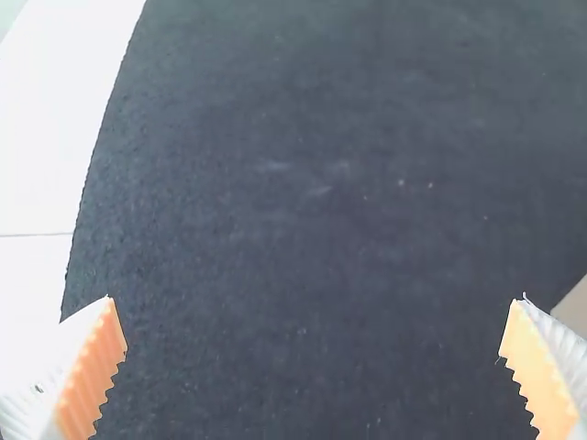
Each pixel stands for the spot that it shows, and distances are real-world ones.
[request] Measure pixel (480, 185) to pixel (256, 19), straight line.
[reply] 32.6 cm
[request] Does pixel (207, 413) lie farther from the camera than pixel (480, 185)?
[reply] no
[request] Pixel (207, 413) from pixel (292, 236), distance?
[reply] 15.5 cm
[request] What's the length of the vector from pixel (357, 336) to pixel (282, 244)?
[reply] 9.5 cm
[request] Which one is closer to the lens, pixel (357, 336) or pixel (550, 32), in this image?
[reply] pixel (357, 336)
[request] Could you check which is nearer to the camera, pixel (292, 236) or pixel (256, 19)?
[reply] pixel (292, 236)
